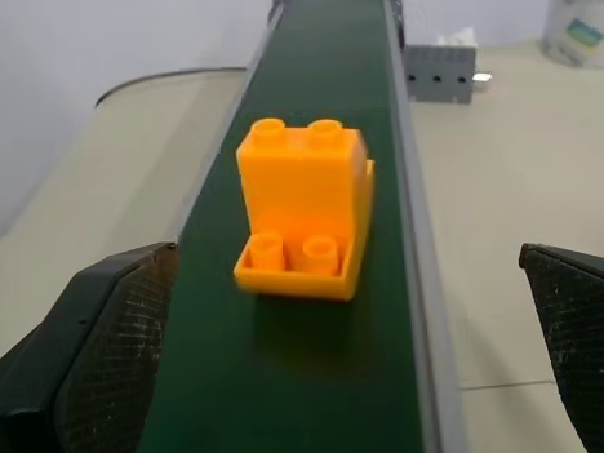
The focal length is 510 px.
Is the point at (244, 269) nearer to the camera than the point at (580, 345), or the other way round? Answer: the point at (580, 345)
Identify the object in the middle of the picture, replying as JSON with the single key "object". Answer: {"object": "toy building block"}
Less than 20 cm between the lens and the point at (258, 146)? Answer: yes
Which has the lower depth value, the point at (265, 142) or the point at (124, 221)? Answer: the point at (265, 142)
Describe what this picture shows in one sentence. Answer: An orange toy brick sits on a dark green conveyor belt with grey edges, between two black gripper fingers.
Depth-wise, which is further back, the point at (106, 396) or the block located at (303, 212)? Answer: the block located at (303, 212)
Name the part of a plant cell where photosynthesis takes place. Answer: The chloroplast
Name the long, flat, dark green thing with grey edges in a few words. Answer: A conveyor belt
